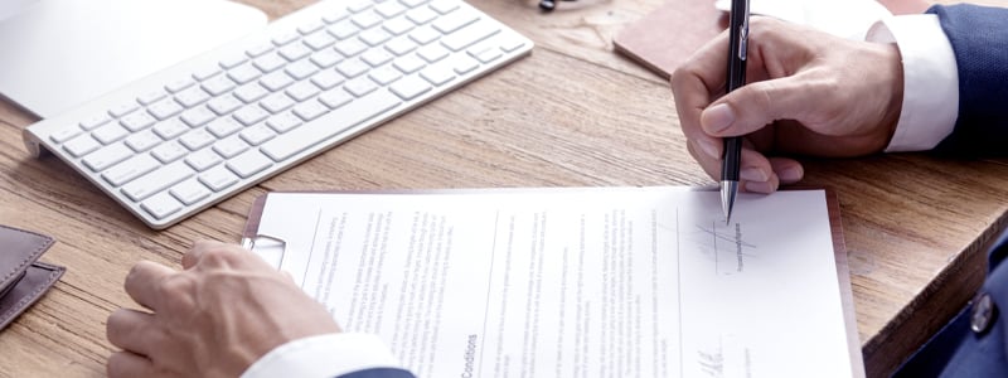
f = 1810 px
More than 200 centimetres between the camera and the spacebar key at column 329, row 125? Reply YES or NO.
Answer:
NO
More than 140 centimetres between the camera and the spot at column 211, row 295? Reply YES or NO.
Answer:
NO
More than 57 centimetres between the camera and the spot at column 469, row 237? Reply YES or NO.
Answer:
YES
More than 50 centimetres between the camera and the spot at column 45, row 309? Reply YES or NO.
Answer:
YES
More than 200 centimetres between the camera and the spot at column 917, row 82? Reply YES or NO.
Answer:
NO
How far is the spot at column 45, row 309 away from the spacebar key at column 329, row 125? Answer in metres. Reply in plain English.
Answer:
Straight-line distance, the spot at column 45, row 309 to the spacebar key at column 329, row 125: 0.195 metres.
